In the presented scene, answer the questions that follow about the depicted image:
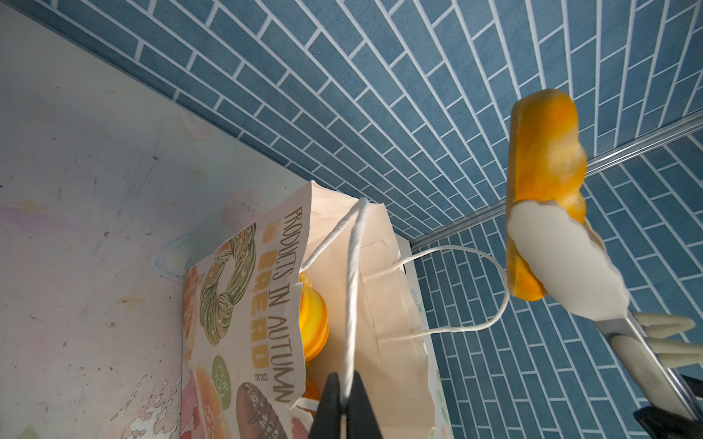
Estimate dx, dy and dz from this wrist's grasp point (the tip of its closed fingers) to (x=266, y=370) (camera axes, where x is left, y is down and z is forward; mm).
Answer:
(49, 29, 60)

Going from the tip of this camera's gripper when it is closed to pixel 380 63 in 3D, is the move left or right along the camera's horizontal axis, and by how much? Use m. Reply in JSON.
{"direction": "right", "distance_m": 0.064}

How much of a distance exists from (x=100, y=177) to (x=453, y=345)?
983 millimetres

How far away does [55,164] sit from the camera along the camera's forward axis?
11.57 inches

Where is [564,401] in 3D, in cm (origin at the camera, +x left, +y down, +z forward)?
(-57.5, 41.3, 64.5)

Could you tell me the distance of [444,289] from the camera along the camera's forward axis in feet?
3.022

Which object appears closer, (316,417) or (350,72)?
(316,417)

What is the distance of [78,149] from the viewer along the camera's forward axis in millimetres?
315

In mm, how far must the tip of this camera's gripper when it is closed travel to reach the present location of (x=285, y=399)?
64

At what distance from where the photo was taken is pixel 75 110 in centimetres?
33.0

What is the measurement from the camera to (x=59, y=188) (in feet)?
0.946

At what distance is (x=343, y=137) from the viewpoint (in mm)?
580

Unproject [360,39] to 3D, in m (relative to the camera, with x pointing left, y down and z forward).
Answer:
(-0.024, -0.305, 0.415)

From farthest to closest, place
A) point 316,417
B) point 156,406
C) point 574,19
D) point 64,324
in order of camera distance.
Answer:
point 574,19
point 156,406
point 64,324
point 316,417

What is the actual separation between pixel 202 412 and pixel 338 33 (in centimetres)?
51.4

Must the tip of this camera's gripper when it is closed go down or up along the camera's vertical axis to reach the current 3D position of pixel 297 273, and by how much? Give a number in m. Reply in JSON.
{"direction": "up", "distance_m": 0.028}

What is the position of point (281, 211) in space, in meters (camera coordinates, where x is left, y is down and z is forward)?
(0.049, -0.015, 0.188)

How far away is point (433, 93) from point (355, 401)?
56.6cm

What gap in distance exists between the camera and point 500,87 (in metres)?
0.508

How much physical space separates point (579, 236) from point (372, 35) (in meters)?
0.423

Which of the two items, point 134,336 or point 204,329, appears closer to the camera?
point 204,329

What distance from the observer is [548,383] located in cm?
67.6

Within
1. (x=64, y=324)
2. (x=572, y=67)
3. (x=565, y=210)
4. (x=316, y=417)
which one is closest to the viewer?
(x=316, y=417)

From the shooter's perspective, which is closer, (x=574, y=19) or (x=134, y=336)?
(x=134, y=336)

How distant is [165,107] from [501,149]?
2.516 feet

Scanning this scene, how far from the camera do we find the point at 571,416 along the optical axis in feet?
2.068

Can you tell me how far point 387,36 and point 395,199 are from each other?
452 millimetres
